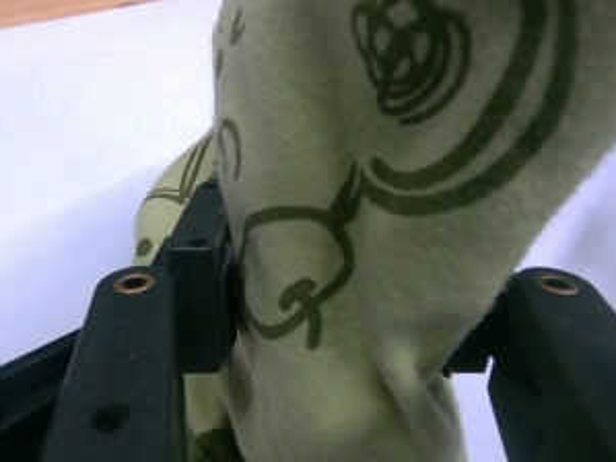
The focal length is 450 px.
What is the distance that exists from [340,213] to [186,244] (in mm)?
29

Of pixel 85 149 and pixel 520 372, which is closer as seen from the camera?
pixel 520 372

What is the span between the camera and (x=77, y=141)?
9.00 inches

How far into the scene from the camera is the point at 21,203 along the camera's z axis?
19.5 centimetres

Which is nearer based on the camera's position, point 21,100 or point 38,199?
point 38,199

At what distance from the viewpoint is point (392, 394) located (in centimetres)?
7.8

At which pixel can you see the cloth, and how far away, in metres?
(384,170), 0.065 metres

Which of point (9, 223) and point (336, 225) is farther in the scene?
point (9, 223)

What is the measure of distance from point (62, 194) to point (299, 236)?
17.4 cm

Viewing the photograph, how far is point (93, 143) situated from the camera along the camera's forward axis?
0.758 ft

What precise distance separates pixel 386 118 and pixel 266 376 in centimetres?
5.1

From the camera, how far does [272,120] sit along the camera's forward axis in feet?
0.23

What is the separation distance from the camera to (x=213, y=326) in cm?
8.1

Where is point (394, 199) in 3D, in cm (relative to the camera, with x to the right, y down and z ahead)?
(1.2, -0.5, 6.5)

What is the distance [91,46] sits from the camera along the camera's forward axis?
285 millimetres

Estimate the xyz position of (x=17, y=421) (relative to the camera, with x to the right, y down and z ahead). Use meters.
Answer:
(-0.041, 0.027, 0.060)

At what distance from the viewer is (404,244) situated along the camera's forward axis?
0.216 ft

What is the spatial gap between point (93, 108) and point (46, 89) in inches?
1.16
